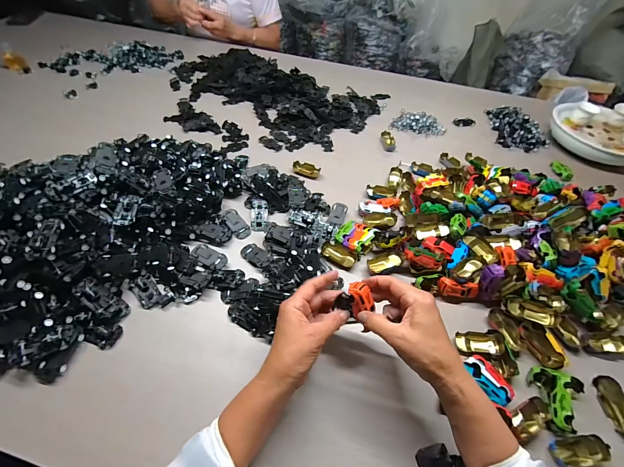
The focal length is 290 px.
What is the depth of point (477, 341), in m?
0.413
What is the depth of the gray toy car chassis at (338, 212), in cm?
56.8
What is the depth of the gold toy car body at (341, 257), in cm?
50.9
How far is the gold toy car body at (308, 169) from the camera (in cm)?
65.3
